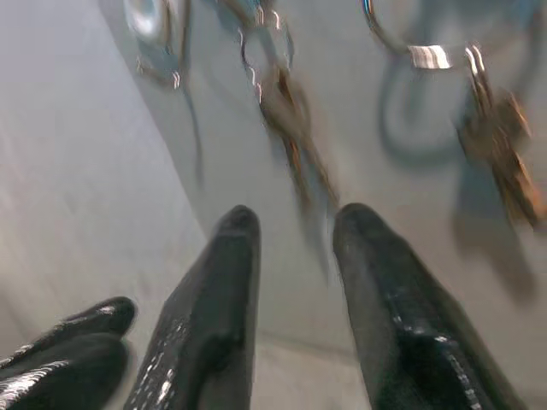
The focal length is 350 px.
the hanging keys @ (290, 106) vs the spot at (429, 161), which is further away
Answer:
the hanging keys @ (290, 106)
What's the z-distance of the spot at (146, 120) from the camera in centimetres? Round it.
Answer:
about 23 centimetres
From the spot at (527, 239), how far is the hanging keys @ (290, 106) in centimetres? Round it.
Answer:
about 9 centimetres
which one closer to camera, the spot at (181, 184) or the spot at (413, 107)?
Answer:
the spot at (413, 107)
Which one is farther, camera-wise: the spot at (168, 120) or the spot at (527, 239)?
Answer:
the spot at (168, 120)
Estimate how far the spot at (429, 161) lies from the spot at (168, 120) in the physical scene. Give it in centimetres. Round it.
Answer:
about 15 centimetres
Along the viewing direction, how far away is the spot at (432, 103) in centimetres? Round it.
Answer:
about 11 centimetres
